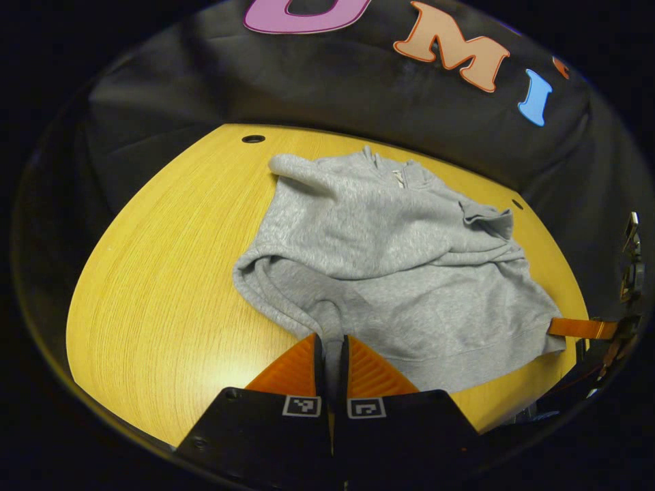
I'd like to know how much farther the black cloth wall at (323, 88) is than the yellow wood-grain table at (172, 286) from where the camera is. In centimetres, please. 20 centimeters farther.
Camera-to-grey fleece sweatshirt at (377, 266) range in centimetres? About 22 centimeters.
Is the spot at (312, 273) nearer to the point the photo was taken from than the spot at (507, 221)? Yep
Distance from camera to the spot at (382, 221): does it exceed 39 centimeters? Nope
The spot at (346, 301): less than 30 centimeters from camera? Yep
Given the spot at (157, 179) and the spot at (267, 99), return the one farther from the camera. The spot at (267, 99) is further.
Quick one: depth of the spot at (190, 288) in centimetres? Its depth is about 18 centimeters.
